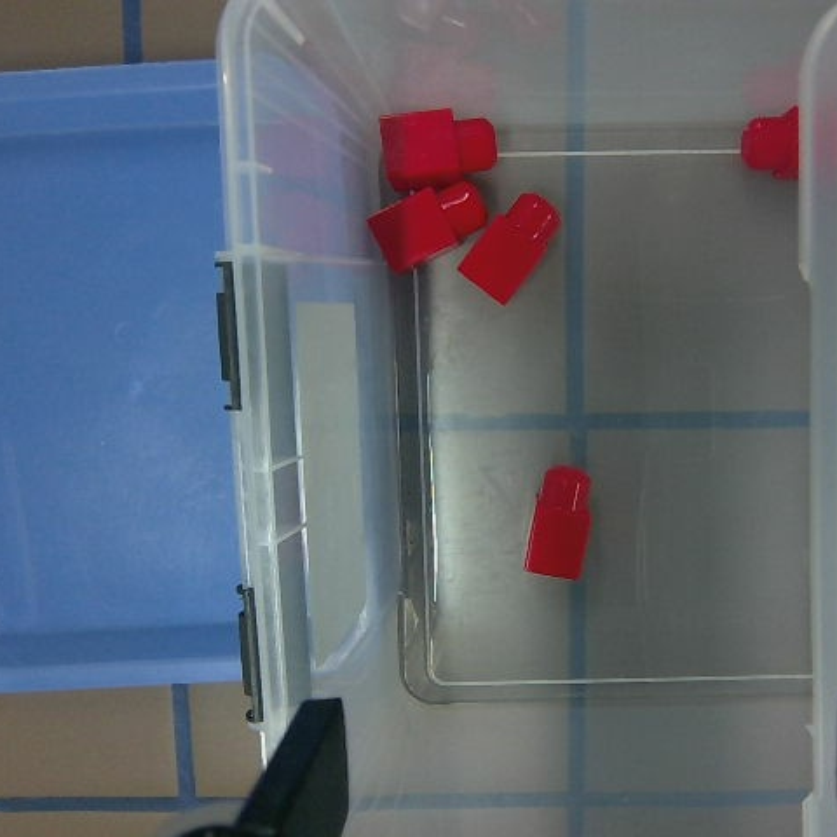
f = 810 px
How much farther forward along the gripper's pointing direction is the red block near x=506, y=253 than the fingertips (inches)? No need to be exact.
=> ~10 in
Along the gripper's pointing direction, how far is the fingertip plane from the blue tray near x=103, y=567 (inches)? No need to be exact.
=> ~12 in
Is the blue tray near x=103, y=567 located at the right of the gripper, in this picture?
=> No
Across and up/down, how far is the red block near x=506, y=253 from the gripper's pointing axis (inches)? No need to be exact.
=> 1 in left, 4 in up
